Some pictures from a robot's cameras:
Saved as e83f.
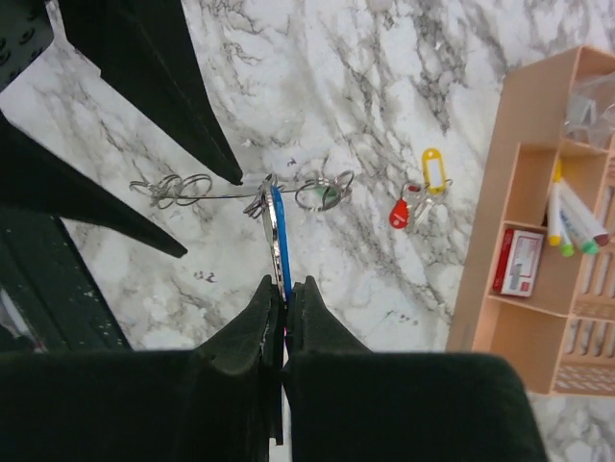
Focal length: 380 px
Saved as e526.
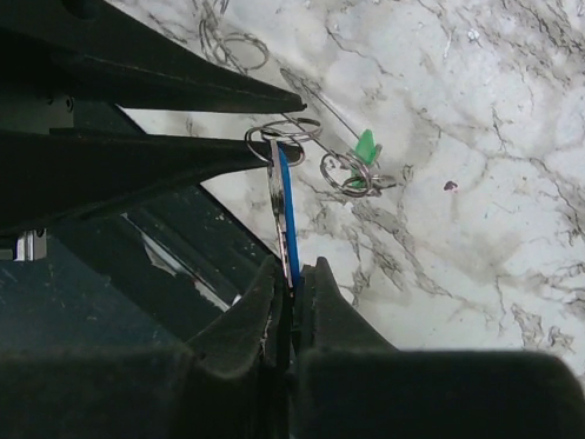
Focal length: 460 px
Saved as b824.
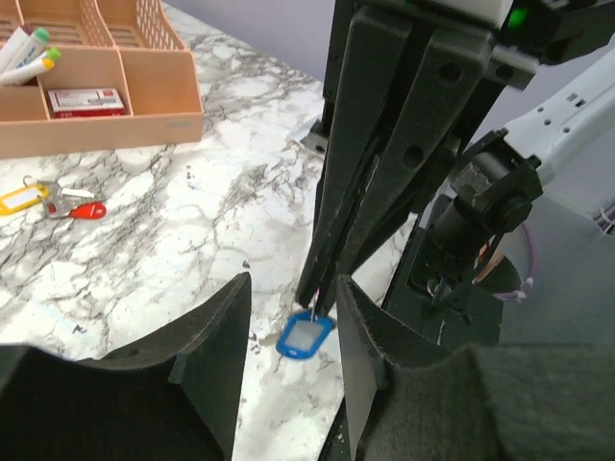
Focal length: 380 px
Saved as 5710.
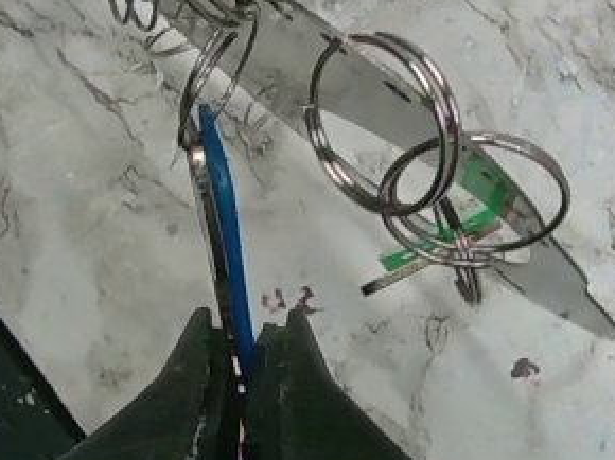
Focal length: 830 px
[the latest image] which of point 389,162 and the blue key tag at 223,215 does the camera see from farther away point 389,162
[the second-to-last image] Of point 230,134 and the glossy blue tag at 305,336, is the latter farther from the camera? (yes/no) no
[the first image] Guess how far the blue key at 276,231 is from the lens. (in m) about 0.127 metres
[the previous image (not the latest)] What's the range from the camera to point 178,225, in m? about 0.387 metres
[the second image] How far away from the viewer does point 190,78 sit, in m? about 0.127 metres
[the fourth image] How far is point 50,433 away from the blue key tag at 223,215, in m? about 0.208 metres
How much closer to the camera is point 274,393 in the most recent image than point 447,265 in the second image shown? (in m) 0.260 metres
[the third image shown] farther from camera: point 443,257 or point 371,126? point 443,257
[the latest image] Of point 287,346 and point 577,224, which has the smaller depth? point 287,346
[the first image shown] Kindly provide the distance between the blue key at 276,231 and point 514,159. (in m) about 0.340 metres
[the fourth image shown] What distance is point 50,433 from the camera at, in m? about 0.301 metres
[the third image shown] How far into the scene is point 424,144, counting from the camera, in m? about 0.147 metres
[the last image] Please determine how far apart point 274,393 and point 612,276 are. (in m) about 0.216 metres
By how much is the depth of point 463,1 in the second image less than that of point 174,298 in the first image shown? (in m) 0.076 metres
